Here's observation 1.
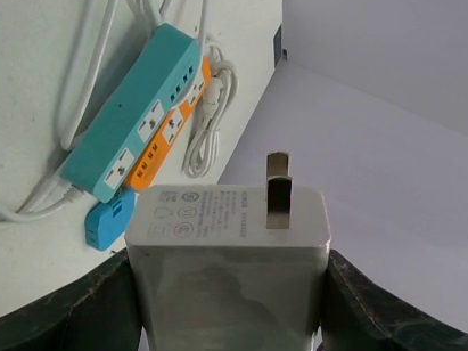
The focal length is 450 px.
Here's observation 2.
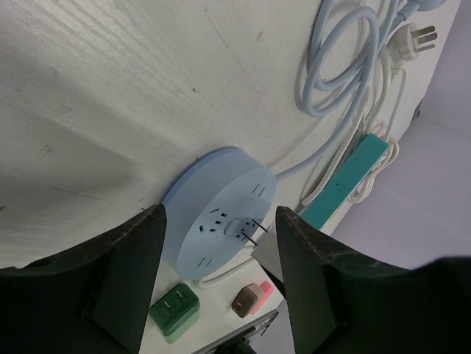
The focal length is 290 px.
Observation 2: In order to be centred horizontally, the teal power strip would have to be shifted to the left.
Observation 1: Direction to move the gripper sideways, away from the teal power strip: right.
